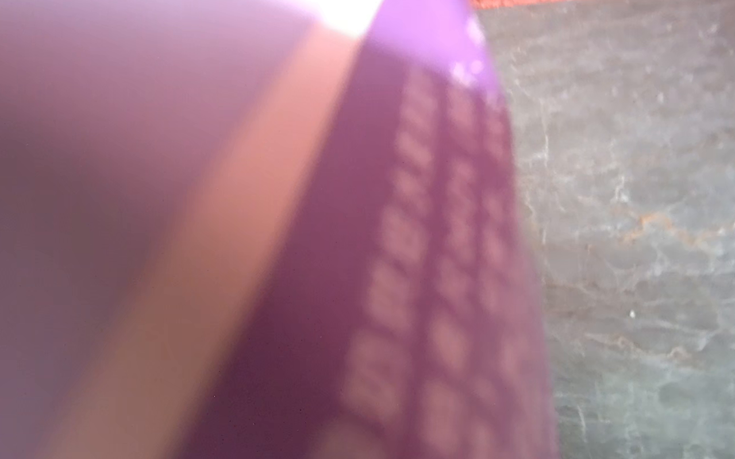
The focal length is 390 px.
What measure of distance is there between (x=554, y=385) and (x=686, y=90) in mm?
253

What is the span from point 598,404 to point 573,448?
0.02m

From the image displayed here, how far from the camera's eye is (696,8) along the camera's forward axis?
1.174 feet

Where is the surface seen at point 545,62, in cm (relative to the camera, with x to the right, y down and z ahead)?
(16.4, -14.2, 36.2)

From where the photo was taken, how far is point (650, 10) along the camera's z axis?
374 mm

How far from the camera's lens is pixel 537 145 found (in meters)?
0.30

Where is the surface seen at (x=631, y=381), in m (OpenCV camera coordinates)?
(0.128, 0.069, 0.180)

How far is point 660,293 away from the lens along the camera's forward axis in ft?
0.67

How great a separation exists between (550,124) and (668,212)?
0.11m

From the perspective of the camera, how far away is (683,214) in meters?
0.23

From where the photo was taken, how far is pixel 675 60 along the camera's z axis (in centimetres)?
32.1

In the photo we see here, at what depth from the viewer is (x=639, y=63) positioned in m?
0.33

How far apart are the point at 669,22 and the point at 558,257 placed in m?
0.28

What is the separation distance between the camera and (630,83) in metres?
0.32

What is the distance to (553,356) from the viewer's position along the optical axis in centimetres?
19.6

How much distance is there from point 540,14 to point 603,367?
1.194 ft

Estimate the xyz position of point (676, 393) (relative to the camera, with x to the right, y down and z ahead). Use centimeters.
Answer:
(14.4, 7.2, 17.2)

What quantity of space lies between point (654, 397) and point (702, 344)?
38mm

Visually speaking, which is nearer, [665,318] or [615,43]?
[665,318]

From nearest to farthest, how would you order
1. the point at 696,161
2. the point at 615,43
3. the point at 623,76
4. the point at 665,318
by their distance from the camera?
the point at 665,318
the point at 696,161
the point at 623,76
the point at 615,43

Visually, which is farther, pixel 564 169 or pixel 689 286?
pixel 564 169

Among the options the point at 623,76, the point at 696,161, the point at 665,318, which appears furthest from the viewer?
the point at 623,76

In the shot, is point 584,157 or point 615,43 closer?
point 584,157
